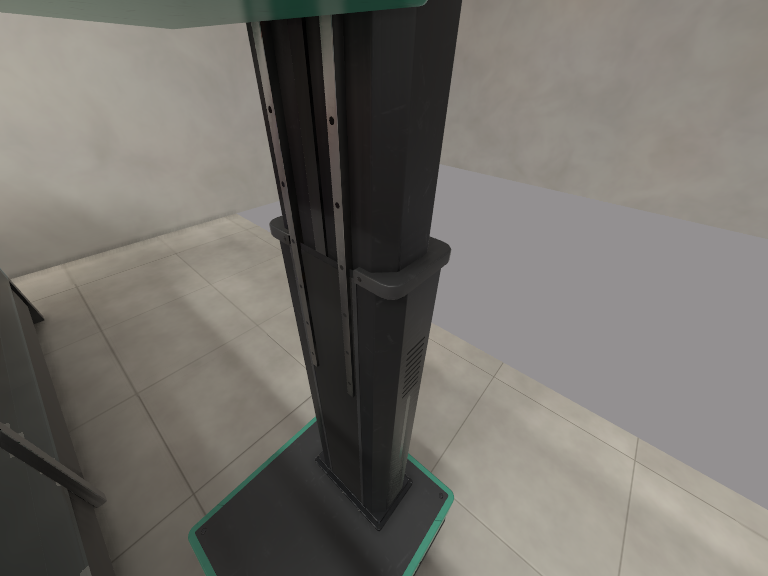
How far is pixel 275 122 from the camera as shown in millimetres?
241

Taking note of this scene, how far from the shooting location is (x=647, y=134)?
8.551ft

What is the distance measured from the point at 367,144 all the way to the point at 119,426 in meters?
1.349

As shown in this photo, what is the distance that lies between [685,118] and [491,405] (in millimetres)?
3088

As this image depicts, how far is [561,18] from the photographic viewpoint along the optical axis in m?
2.636

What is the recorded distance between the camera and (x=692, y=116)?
2.394 m

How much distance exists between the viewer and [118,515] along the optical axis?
2.676ft

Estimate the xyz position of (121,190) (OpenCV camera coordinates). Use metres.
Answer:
(-1.673, -0.621, 1.857)

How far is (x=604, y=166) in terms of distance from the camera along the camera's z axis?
2.896 m

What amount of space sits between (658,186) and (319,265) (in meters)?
3.671

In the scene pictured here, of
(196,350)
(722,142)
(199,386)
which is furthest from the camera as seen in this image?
(722,142)

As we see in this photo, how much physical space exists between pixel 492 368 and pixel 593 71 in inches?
120.53

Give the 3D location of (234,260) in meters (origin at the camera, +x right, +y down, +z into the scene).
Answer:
(-0.968, -0.178, 1.887)

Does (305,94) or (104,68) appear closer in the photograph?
(305,94)

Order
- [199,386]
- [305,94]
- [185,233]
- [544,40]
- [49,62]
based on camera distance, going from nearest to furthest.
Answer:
[305,94]
[199,386]
[49,62]
[185,233]
[544,40]

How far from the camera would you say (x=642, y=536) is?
2.682 ft

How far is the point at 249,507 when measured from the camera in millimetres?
642

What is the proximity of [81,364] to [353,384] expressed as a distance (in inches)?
58.57

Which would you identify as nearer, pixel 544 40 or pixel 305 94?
pixel 305 94

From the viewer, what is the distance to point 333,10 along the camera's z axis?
0.128m

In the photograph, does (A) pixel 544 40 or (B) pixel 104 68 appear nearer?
(B) pixel 104 68

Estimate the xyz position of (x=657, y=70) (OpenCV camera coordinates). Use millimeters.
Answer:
(2260, -1797, 2407)

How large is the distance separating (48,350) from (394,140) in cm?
184.6
